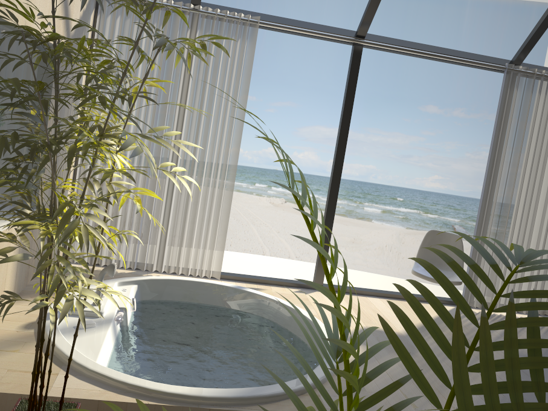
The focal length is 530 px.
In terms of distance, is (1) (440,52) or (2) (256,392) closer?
(2) (256,392)

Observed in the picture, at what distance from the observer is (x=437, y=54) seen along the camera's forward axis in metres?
4.25

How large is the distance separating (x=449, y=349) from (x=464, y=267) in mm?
14920

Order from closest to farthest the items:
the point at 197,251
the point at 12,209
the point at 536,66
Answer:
the point at 12,209 → the point at 197,251 → the point at 536,66

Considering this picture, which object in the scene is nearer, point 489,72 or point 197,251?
point 197,251

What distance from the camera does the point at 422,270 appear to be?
13.6ft

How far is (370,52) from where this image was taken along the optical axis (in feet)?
47.0

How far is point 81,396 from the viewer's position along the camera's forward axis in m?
2.16

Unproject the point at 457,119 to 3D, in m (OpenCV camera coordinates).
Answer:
(4.94, -2.30, 14.35)

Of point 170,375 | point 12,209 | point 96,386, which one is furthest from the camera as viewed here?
point 170,375

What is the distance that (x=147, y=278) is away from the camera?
3.62 m

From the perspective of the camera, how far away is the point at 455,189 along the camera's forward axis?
47.8ft

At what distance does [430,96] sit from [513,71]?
34.2ft

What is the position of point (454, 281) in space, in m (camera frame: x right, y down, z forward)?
(1.31, 0.55, 3.96)

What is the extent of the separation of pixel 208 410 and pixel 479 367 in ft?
5.52

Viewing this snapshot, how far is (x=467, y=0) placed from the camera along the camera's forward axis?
13926 mm

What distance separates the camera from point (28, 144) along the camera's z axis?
145cm

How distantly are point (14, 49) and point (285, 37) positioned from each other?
40.8 ft

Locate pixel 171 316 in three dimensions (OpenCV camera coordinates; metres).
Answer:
(-0.65, 0.69, 3.41)

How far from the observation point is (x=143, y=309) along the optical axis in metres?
3.45

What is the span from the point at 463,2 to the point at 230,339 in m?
13.5

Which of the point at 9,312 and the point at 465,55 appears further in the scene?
the point at 465,55

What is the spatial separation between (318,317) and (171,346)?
3.29 feet
